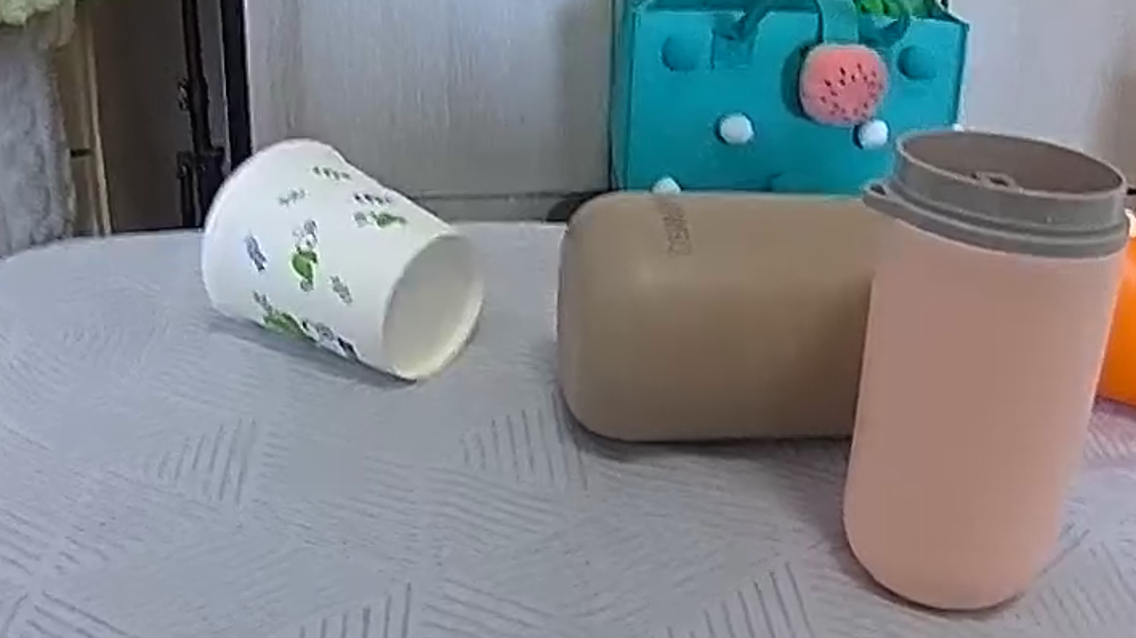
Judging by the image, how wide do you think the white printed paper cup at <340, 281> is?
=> Approx. 0.061 m
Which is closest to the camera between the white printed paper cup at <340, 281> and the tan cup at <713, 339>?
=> The tan cup
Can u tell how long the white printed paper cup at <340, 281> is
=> Approx. 0.101 m
